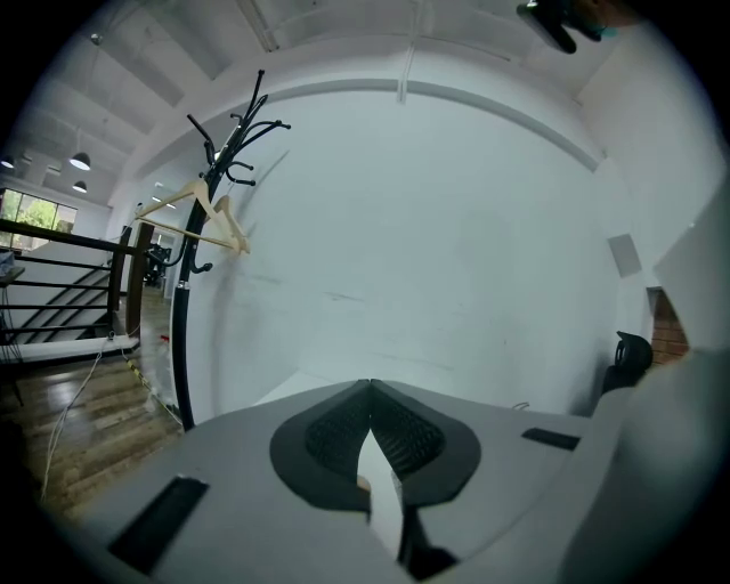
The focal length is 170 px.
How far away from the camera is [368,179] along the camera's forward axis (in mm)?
569

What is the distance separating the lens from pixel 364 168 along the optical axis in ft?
1.88

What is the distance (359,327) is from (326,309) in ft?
0.40

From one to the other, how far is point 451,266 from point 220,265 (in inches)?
36.15

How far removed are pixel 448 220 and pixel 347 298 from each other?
432 mm

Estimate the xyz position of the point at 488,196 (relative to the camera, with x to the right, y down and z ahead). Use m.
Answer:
(0.454, -0.366, 0.524)

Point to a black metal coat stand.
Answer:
(218, 172)

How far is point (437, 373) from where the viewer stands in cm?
50.5

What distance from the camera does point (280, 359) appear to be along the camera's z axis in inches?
22.00

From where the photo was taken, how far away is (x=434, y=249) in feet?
1.75

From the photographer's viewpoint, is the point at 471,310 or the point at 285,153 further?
the point at 285,153

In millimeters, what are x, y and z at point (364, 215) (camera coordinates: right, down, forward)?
(-13, -270, 561)

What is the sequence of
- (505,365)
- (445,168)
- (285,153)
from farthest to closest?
(285,153) → (445,168) → (505,365)

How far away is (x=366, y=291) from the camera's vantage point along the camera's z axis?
1.781 ft

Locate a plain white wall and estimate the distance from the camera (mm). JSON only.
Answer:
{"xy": [434, 229], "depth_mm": 536}

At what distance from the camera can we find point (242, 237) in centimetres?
39.0

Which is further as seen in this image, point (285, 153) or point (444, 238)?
point (285, 153)

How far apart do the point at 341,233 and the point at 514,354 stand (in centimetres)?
74.4

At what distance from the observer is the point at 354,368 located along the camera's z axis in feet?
1.74
